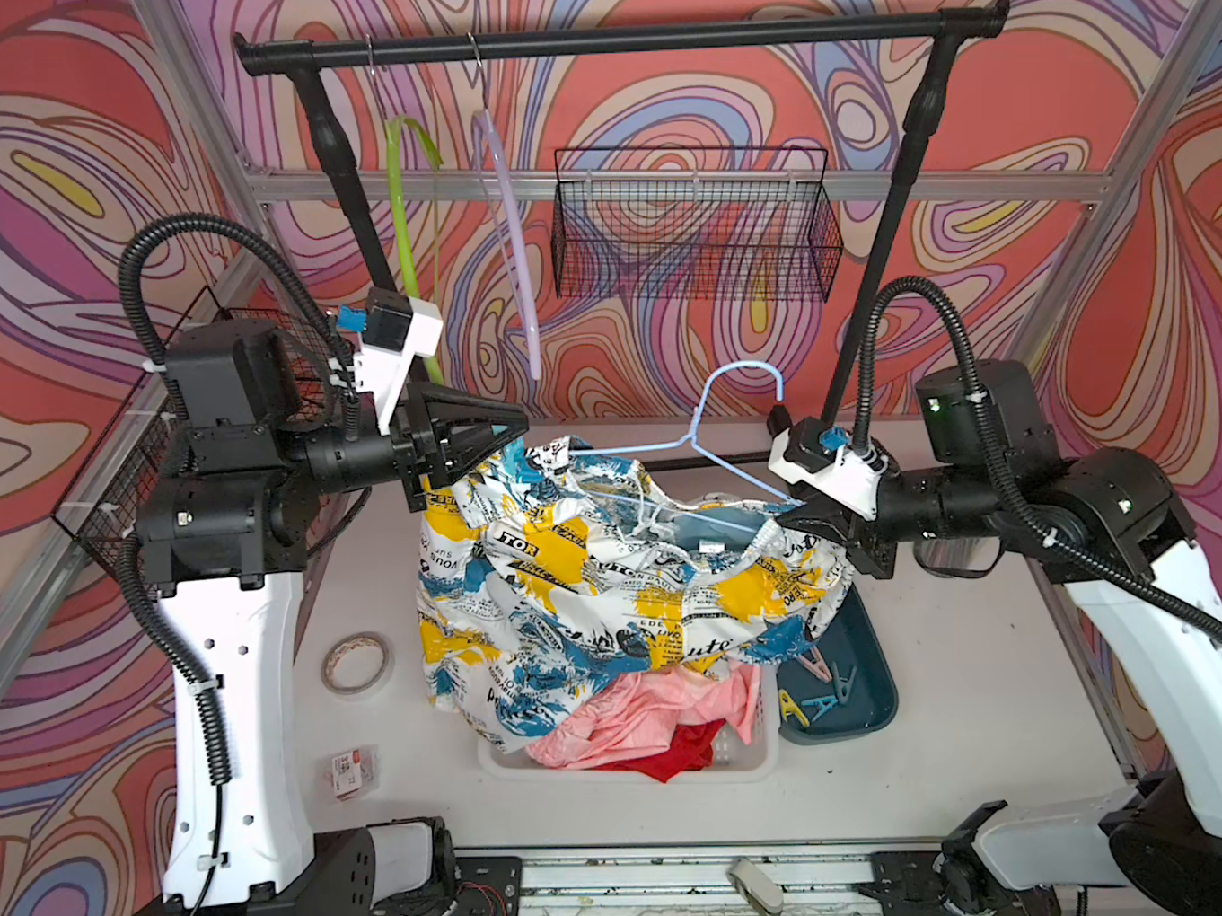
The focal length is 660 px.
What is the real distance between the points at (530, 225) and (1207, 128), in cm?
86.1
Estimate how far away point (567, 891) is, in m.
0.759
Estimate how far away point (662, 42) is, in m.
0.569
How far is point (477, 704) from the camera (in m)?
0.735
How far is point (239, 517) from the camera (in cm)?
38.0
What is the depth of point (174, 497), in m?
0.383
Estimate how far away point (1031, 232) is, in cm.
98.6
